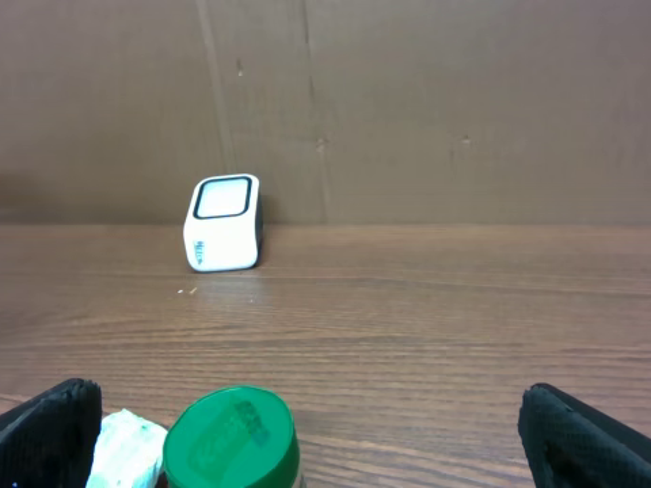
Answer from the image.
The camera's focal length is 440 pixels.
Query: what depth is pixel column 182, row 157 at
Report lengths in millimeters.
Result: 673 mm
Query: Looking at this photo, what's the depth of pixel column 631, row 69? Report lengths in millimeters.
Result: 489 mm
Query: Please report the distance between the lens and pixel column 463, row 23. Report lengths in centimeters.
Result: 50.6 cm
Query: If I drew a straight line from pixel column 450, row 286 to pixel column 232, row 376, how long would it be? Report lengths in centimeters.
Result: 24.2 cm
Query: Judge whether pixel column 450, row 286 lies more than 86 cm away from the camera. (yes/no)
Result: no
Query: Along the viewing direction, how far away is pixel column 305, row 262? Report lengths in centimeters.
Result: 55.3 cm
